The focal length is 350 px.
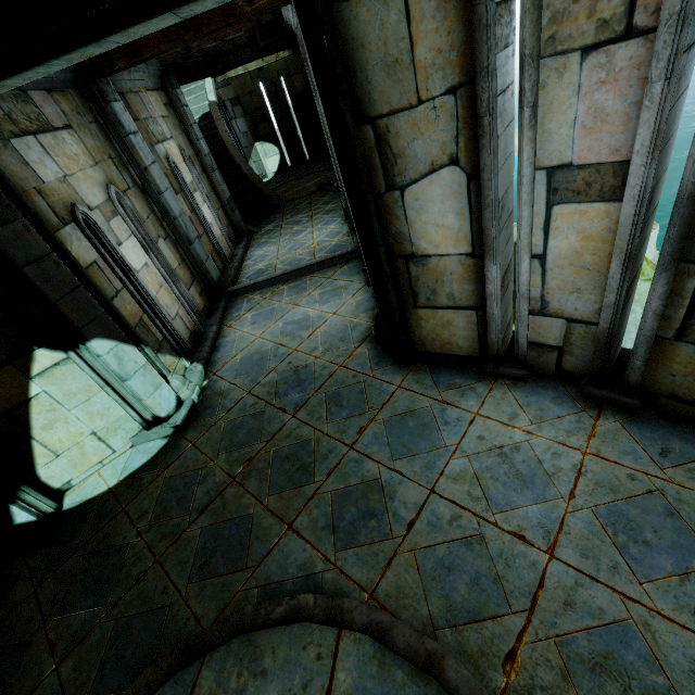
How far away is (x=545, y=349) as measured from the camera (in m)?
3.36

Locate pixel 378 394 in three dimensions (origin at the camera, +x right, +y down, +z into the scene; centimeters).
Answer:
(36, 56, 409)

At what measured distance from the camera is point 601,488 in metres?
2.69

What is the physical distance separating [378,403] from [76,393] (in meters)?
3.49

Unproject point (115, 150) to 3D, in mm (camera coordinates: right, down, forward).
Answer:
(-3555, -3022, 5328)

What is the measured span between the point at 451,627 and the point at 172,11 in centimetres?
458

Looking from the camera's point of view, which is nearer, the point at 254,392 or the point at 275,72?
the point at 254,392

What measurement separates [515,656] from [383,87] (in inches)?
153

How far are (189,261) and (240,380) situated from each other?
3007mm

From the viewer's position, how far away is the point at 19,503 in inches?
147

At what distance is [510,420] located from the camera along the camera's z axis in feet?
11.0

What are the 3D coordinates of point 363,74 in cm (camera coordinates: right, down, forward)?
(11, -199, 253)

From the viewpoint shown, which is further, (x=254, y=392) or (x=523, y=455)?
(x=254, y=392)

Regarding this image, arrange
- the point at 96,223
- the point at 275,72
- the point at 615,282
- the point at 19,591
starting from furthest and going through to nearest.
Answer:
the point at 275,72
the point at 96,223
the point at 19,591
the point at 615,282

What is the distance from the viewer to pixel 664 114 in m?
1.93

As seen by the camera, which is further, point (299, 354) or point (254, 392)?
point (299, 354)

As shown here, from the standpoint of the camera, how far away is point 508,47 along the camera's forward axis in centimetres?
237

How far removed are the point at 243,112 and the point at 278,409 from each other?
631 inches

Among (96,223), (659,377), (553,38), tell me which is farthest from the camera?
(96,223)

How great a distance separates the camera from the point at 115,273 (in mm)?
4480

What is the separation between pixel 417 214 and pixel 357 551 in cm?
290

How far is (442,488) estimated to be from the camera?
304 cm

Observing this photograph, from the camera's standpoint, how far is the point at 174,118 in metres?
7.96
